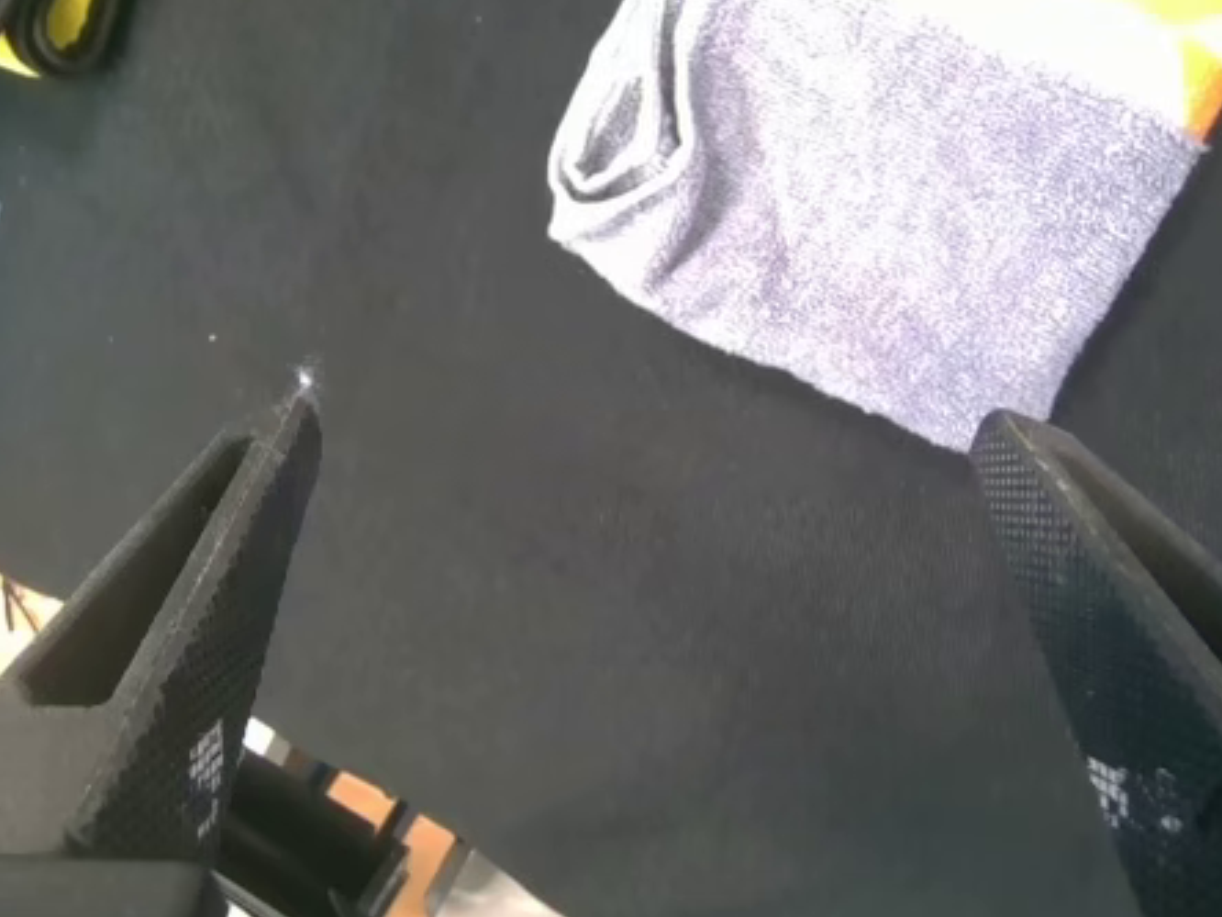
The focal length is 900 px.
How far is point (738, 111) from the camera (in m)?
0.254
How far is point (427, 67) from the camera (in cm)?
31.2
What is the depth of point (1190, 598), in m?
0.092
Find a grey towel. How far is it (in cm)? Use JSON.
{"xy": [868, 174], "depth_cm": 24.9}
